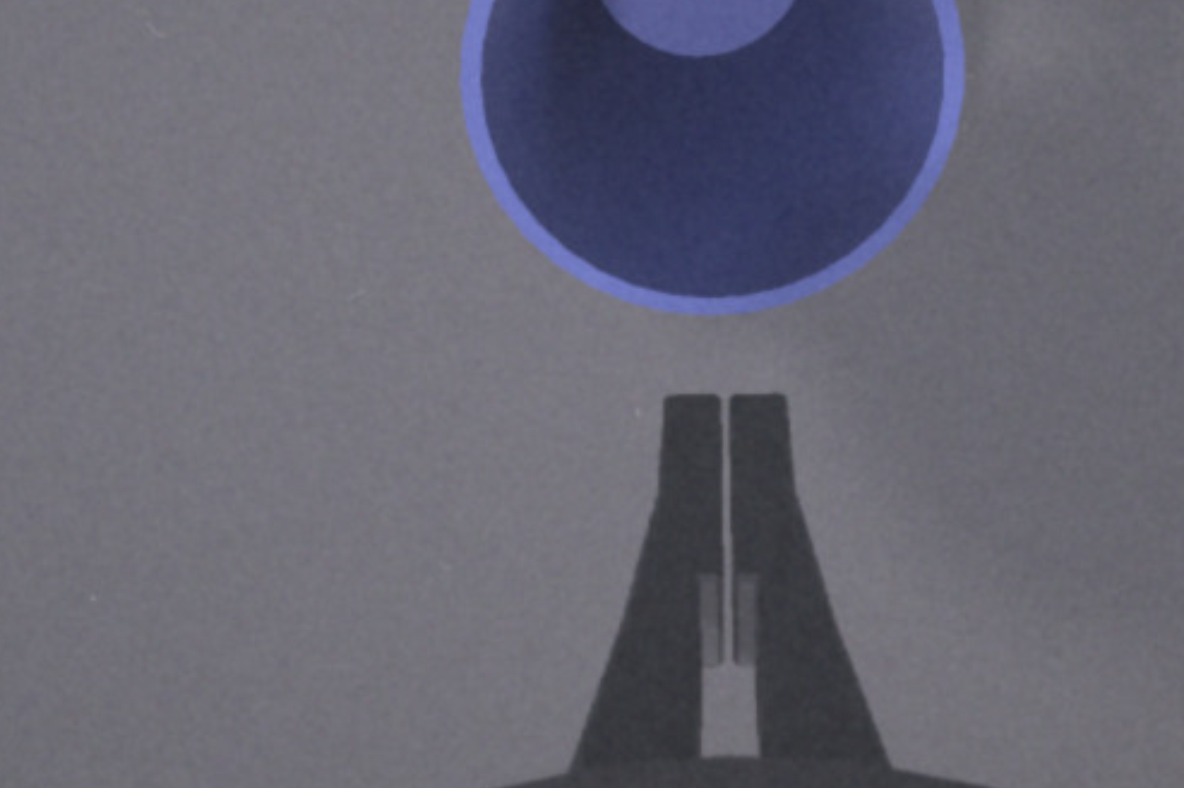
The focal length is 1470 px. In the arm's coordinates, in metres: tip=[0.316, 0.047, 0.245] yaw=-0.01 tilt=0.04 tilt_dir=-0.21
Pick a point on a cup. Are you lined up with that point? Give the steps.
Cup: pixel (712, 70)
Going straight down, the gripper lands at: (691, 4)
Gap right in the picture ≈ 0.004 m
Gap up in the picture ≈ -0.012 m
Picture right, in the arm's axes = (cos(yaw), sin(yaw)) = (cos(-0.01), sin(-0.01)) = (1.000, -0.010)
Picture up, in the arm's axes = (-sin(yaw), cos(yaw)) = (0.010, 1.000)
Move = gap right × picture right + gap up × picture up = 0.004 × (1.000, -0.010) + (-0.012) × (0.010, 1.000) = (0.004, -0.012) m
Goal = tip + move = (0.316, 0.047) + (0.004, -0.012) = (0.320, 0.035) m
Distance to move = √(0.004² + (-0.012)²) = 0.013 m
Lined up (within 0.02 m)? 0.013 < 0.02, so yes
